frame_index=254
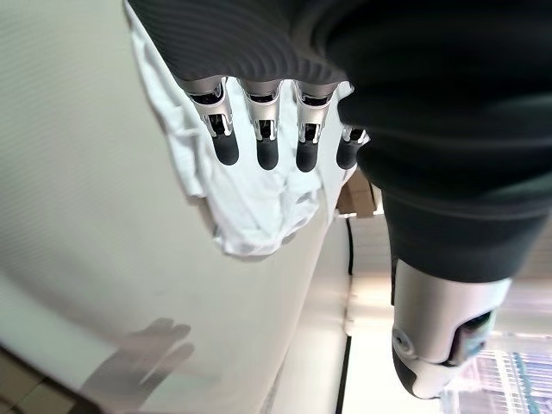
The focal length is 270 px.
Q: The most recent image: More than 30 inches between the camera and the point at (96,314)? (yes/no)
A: No.
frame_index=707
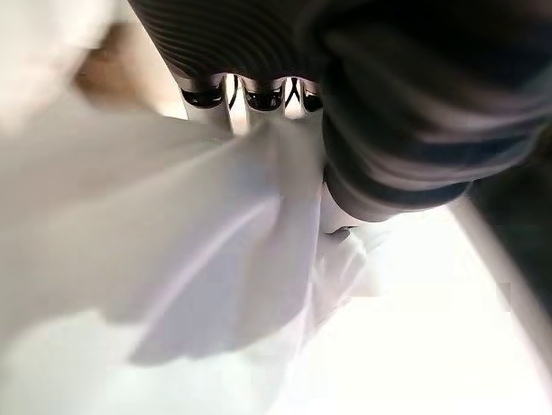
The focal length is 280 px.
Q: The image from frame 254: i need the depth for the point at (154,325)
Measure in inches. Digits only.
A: 12.5
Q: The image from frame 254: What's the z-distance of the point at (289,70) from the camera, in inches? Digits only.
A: 3.0
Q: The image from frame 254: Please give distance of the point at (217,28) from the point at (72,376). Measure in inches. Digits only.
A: 16.5
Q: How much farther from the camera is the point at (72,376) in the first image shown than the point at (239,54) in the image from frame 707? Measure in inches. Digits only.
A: 9.3
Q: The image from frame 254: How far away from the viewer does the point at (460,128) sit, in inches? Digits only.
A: 1.9
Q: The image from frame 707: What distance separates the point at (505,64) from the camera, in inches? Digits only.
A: 1.9
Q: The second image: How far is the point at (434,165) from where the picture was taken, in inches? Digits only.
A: 2.7
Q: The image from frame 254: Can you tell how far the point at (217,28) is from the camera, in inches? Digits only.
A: 2.6
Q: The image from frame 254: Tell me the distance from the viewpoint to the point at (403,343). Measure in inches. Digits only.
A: 3.3
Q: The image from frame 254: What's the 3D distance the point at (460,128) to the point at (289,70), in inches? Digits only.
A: 2.0
